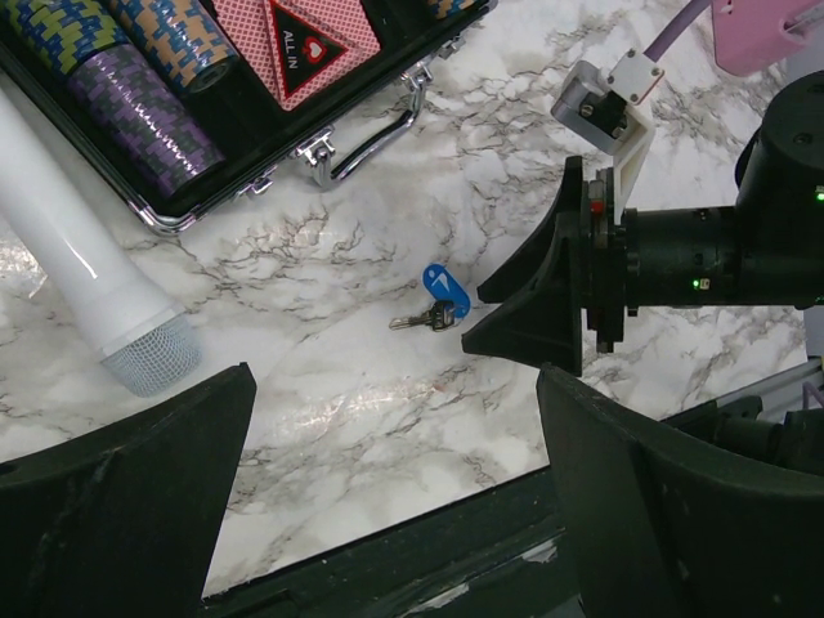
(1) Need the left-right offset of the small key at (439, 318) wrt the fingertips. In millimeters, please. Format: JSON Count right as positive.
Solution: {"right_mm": 25}
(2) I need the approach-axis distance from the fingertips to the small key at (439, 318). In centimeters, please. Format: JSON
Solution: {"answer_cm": 16.2}
